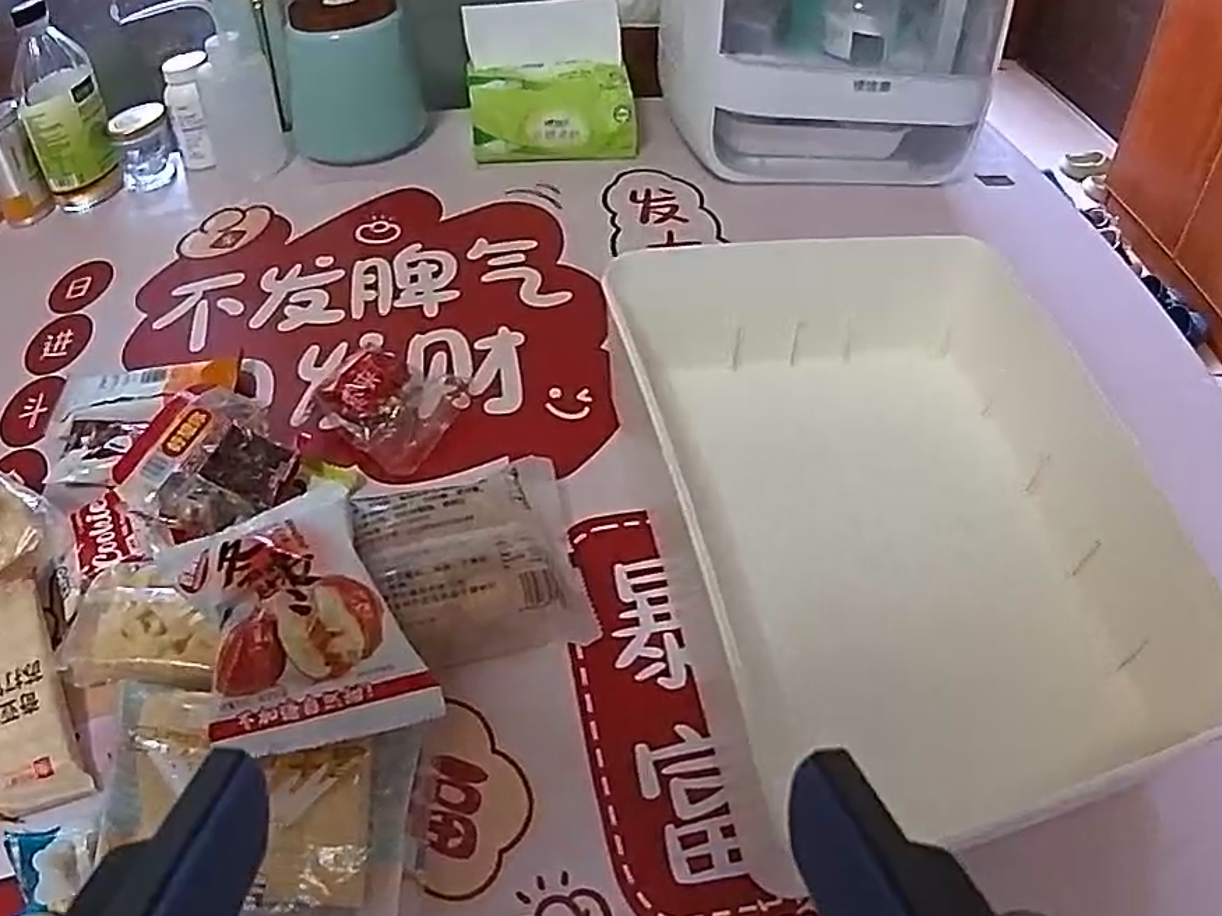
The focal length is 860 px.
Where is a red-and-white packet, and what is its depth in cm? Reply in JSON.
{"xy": [312, 658], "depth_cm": 32.9}
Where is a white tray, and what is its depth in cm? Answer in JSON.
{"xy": [947, 575], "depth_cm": 40.2}
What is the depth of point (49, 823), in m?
0.338
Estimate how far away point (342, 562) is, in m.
0.339
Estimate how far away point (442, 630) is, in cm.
36.0
